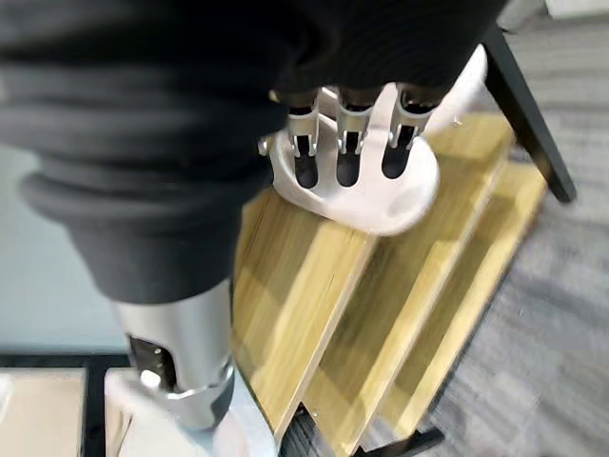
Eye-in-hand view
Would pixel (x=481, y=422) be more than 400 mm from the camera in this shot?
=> Yes.
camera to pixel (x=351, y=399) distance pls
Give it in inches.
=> Along the camera's viewing axis, pixel (x=351, y=399) is 19.0 in out.
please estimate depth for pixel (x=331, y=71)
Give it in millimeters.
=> The estimated depth of pixel (x=331, y=71) from the camera is 69 mm.
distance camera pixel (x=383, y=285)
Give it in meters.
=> Pixel (x=383, y=285) appears at a camera distance of 0.489 m.
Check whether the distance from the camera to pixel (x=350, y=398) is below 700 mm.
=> Yes.
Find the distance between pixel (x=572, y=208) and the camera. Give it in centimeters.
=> The estimated depth of pixel (x=572, y=208) from the camera is 55.4 cm.
